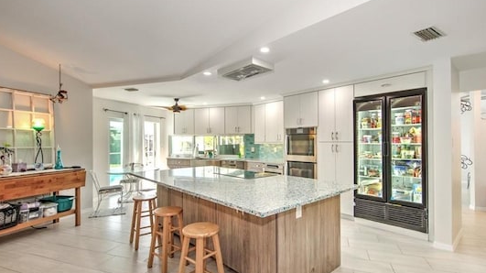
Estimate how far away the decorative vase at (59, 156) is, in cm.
398.2
